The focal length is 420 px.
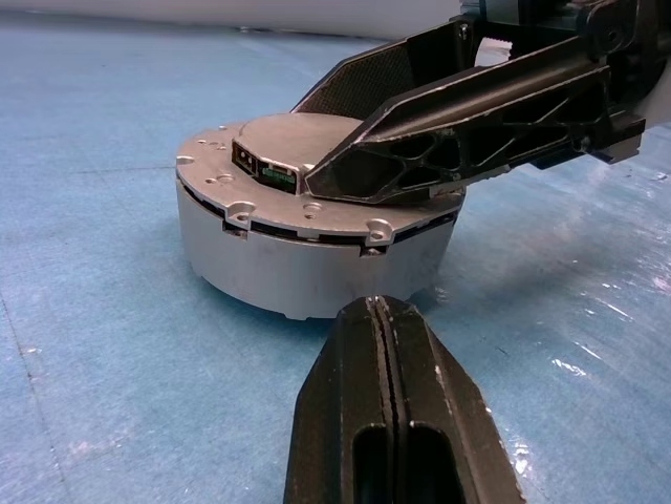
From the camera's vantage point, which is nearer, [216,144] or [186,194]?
[186,194]

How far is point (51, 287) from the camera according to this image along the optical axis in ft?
0.395

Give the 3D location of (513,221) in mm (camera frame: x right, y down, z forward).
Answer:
(94, -18, 217)

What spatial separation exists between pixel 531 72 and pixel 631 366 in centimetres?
10.8

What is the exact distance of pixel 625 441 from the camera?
113 millimetres

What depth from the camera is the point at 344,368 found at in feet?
0.222

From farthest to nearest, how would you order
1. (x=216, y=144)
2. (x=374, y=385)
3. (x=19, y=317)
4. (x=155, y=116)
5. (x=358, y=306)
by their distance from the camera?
(x=155, y=116) > (x=216, y=144) > (x=19, y=317) > (x=358, y=306) > (x=374, y=385)

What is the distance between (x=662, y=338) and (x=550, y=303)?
4.3cm

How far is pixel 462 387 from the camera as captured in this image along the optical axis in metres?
0.065

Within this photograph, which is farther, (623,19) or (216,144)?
(216,144)

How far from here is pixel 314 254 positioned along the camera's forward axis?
0.331ft

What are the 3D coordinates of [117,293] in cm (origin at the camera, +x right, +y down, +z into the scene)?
(-6.6, 1.2, 12.3)

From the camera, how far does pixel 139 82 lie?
31.8cm

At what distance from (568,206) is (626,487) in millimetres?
185

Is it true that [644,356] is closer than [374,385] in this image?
No

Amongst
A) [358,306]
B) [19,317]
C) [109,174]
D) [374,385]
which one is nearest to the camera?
[374,385]

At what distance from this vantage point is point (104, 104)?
0.265 m

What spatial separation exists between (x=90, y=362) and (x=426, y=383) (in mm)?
85

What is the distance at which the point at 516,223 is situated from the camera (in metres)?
0.217

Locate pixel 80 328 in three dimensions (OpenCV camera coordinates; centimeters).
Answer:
(-7.0, 2.0, 11.0)

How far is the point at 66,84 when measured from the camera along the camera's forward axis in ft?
0.945

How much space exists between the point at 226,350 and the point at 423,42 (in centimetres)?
12.0

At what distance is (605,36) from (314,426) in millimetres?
113
